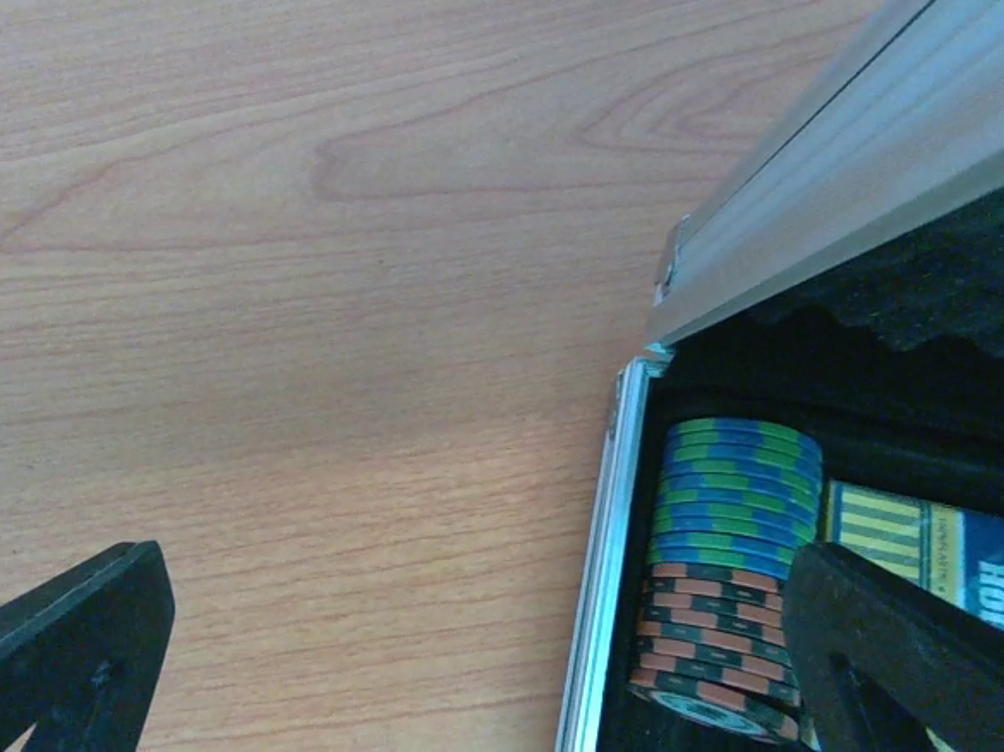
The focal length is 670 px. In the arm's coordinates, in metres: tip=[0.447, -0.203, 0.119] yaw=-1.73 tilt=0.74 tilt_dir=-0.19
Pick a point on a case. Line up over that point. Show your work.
Case: at (840, 297)
Spot straight below the gripper: (466, 569)
Error right in the image ≈ 0.082 m
Error up in the image ≈ 0.059 m
Image right, in the arm's axes = (cos(yaw), sin(yaw)) = (cos(-1.73), sin(-1.73)) = (-0.159, -0.987)
Image up, in the arm's axes = (-sin(yaw), cos(yaw)) = (0.987, -0.159)
Move = error right * image right + error up * image up = 0.082 * (-0.159, -0.987) + 0.059 * (0.987, -0.159) = (0.045, -0.090) m
New position = tip + move = (0.447, -0.203) + (0.045, -0.090) = (0.492, -0.293) m
Length of the move = sqrt(0.045^2 + (-0.090)^2) = 0.101 m
Lined up before moving (within 0.02 m)? 0.101 >= 0.02, so no
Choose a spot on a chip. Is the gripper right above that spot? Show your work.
Chip: at (702, 701)
Spot straight below the gripper: (466, 569)
Error right in the image ≈ 0.053 m
Error up in the image ≈ -0.028 m
Image right, in the arm's axes = (cos(yaw), sin(yaw)) = (cos(-1.73), sin(-1.73)) = (-0.159, -0.987)
Image up, in the arm's axes = (-sin(yaw), cos(yaw)) = (0.987, -0.159)
Move = error right * image right + error up * image up = 0.053 * (-0.159, -0.987) + (-0.028) * (0.987, -0.159) = (-0.036, -0.048) m
New position = tip + move = (0.447, -0.203) + (-0.036, -0.048) = (0.411, -0.251) m
Length of the move = sqrt((-0.036)^2 + (-0.048)^2) = 0.060 m
Lined up (within 0.02 m)? 0.060 >= 0.02, so no
